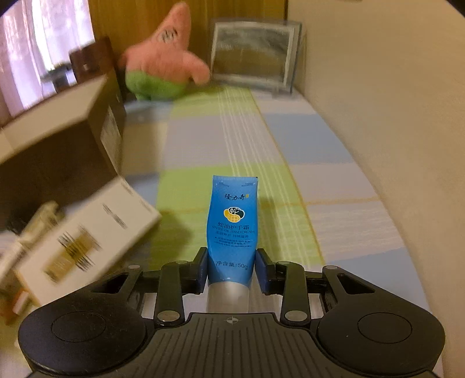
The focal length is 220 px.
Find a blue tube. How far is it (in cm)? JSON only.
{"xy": [233, 222], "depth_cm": 14.9}
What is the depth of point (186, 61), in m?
0.384
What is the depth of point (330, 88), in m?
0.330
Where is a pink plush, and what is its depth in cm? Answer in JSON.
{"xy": [163, 57], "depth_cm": 36.3}
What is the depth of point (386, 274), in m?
0.186
